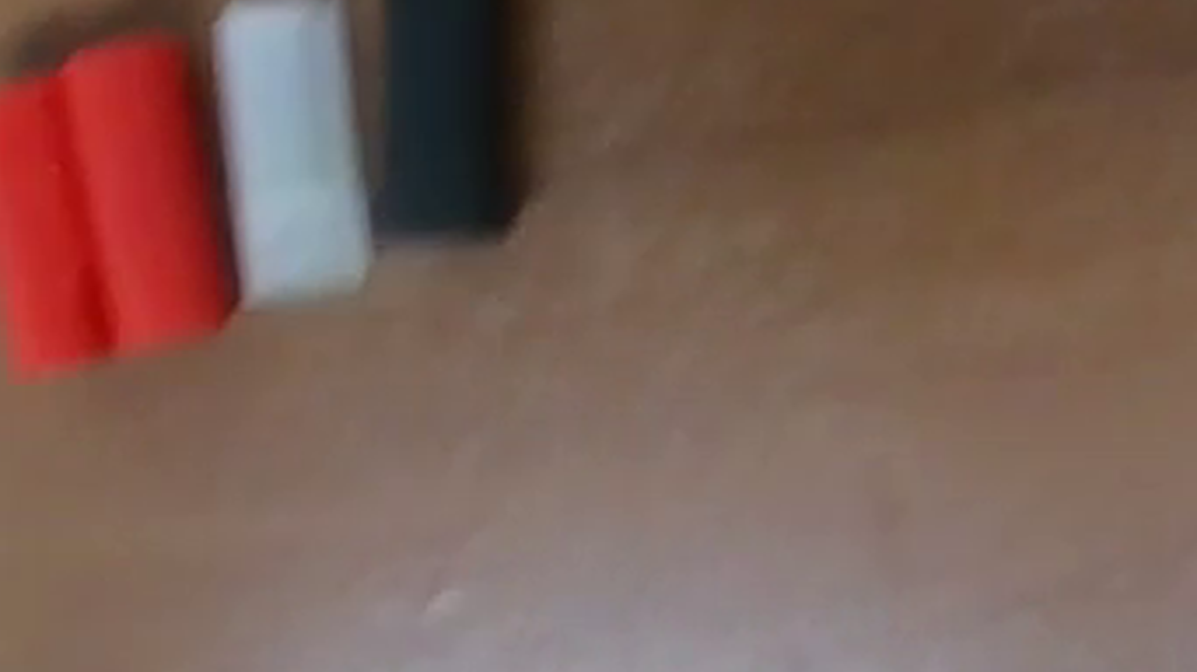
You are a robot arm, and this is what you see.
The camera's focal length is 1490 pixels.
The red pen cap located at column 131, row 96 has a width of 16 millimetres.
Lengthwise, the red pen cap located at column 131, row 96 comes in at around 39 millimetres.
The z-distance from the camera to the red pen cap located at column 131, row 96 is 185 millimetres.
